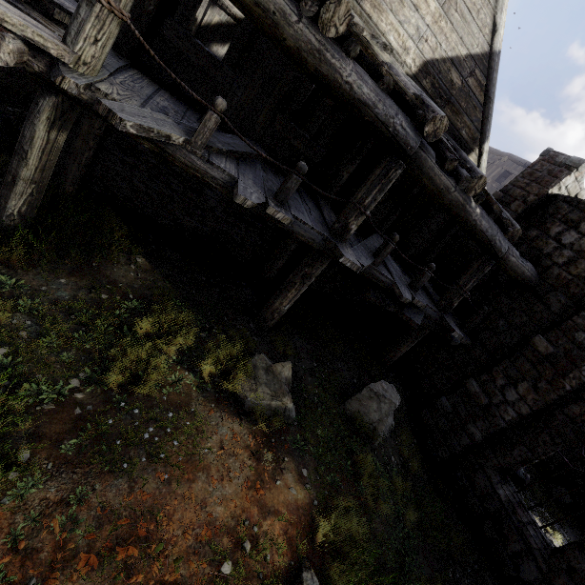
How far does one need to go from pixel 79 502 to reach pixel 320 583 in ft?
9.92

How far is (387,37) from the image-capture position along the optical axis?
6.39m

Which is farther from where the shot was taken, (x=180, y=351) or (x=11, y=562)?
(x=180, y=351)

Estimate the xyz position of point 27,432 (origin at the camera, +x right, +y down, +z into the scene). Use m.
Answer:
(-2.82, 1.48, 3.24)

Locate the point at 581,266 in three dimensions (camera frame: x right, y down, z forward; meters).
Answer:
(7.55, -0.68, 7.93)

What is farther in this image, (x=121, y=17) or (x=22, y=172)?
(x=22, y=172)

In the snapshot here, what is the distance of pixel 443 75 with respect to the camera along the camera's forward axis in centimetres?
698

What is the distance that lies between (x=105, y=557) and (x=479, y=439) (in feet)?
27.6

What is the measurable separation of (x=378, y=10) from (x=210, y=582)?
372 inches

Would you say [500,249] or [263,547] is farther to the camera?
[500,249]

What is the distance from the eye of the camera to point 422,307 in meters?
7.34

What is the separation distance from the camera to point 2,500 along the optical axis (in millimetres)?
2744

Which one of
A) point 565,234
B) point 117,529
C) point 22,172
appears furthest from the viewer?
point 565,234

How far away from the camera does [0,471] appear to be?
279cm

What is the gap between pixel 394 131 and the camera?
5017mm

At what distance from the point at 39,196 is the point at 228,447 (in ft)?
15.1

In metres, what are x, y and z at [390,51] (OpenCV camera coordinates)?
(1.88, -4.62, 5.88)

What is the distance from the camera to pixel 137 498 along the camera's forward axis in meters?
3.29

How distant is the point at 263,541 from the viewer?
3.67m

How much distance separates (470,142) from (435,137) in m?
3.84

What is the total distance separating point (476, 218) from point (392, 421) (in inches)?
201

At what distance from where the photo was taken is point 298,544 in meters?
3.86

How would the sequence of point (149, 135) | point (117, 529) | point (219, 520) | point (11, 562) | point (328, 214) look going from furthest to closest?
1. point (328, 214)
2. point (149, 135)
3. point (219, 520)
4. point (117, 529)
5. point (11, 562)
